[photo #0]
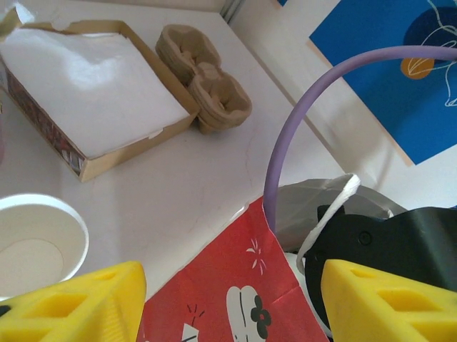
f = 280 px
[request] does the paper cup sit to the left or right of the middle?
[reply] Left
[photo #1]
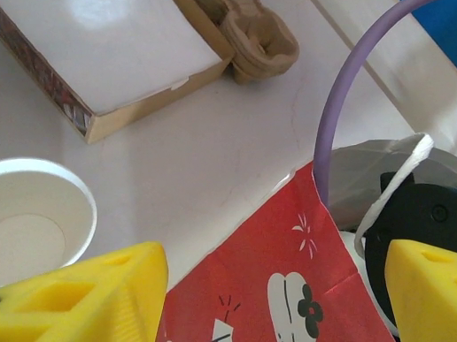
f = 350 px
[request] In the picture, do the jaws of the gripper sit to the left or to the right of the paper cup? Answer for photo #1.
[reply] Right
